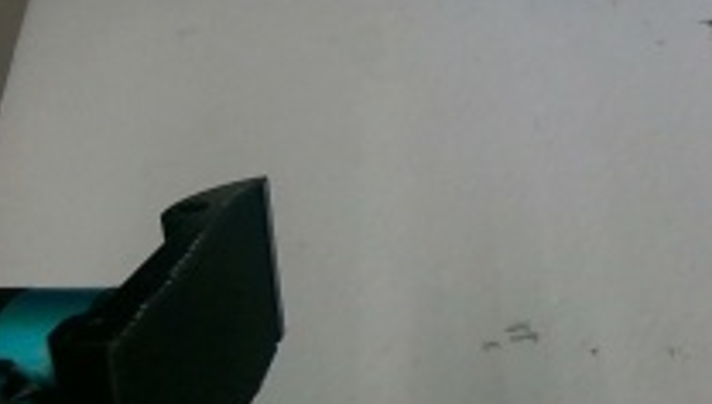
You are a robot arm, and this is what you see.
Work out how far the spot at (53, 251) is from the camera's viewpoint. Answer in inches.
About 9.7 in.

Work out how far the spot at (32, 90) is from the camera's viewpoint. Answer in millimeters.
About 281 mm.

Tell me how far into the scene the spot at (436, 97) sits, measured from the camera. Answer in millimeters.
About 259 mm.

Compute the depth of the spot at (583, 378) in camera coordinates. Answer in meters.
About 0.203 m.

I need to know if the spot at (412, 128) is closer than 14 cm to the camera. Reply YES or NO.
NO.

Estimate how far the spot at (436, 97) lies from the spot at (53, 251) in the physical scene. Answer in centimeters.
About 13.0 cm.

